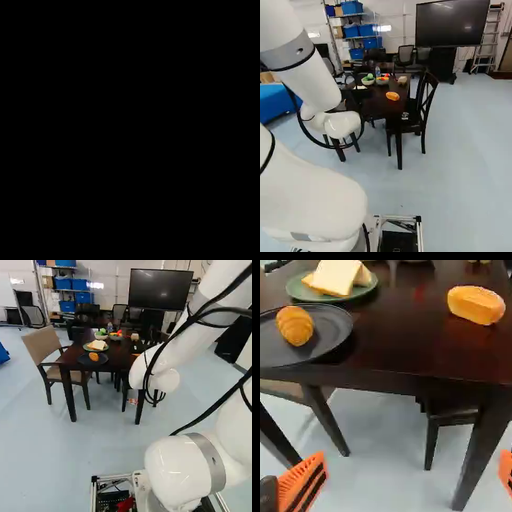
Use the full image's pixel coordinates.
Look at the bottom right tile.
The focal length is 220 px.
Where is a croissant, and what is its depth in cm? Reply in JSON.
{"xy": [295, 325], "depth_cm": 42.4}
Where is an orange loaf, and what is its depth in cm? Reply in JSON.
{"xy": [477, 305], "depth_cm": 47.2}
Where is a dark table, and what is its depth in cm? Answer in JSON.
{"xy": [404, 336], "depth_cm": 46.5}
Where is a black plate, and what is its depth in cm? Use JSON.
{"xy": [332, 336], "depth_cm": 45.4}
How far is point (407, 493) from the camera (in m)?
0.953
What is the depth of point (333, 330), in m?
0.471
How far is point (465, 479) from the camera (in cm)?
71.8
